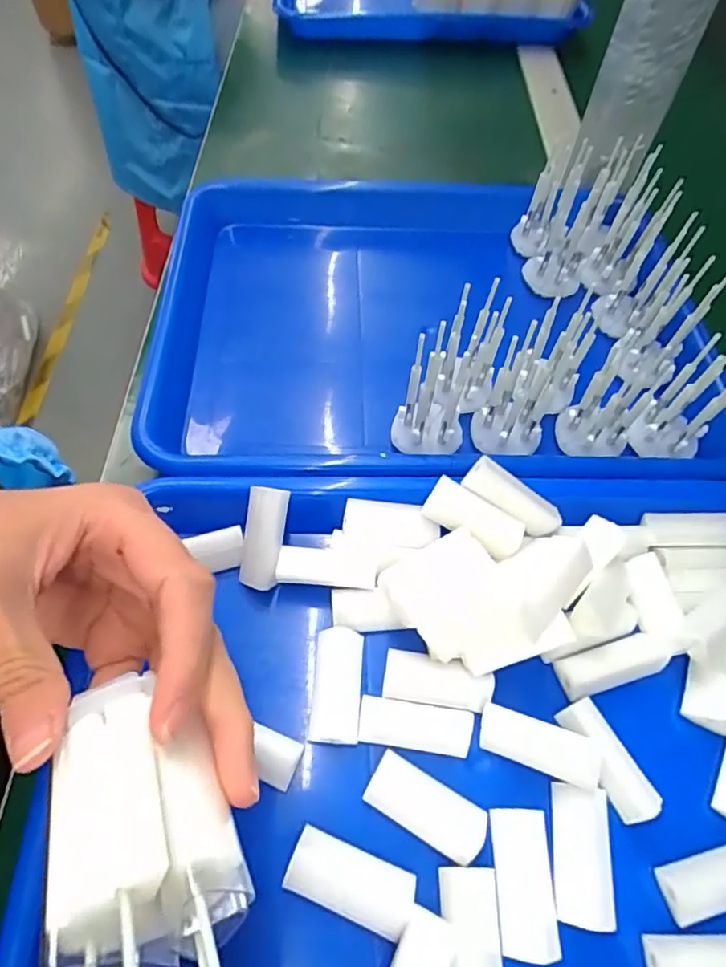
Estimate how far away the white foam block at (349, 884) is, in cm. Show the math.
Endpoints: (292, 854), (412, 912)
Physical size ≈ 4.9 cm
Size in pixels = √((412 - 292)² + (912 - 854)²) = 133 px
Focal length ≈ 570 px
Depth = focal length × physical size / size in pixels = 570 × 4.9 / 133 = 21.0 cm
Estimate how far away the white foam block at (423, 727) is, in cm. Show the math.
Endpoints: (359, 717), (472, 735)
Physical size ≈ 4.7 cm
Size in pixels = √((472 - 359)² + (735 - 717)²) = 114 px
Depth = focal length × physical size / size in pixels = 570 × 4.7 / 114 = 23.5 cm
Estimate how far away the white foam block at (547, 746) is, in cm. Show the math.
Endpoints: (480, 723), (600, 770)
Physical size ≈ 5.1 cm
Size in pixels = √((600 - 480)² + (770 - 723)²) = 129 px
Depth = focal length × physical size / size in pixels = 570 × 5.1 / 129 = 22.5 cm
